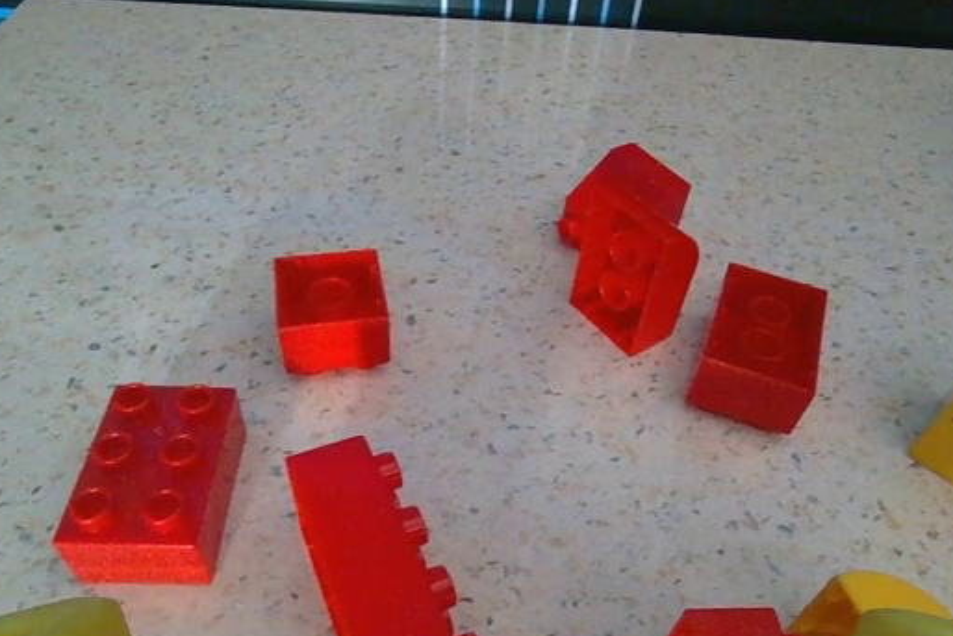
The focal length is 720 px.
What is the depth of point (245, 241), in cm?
26.3
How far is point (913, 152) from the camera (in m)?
0.336
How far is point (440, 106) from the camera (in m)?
0.337
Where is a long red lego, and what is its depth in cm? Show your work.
Pixel: (388, 594)
Endpoints: (331, 616), (446, 577)
Size in the image = √((446 − 331)² + (616 − 577)²) = 121 px
True size ≈ 2.4 cm
Distance from the camera = focal length × true size / size in the image = 720 × 2.4 / 121 = 14.3 cm
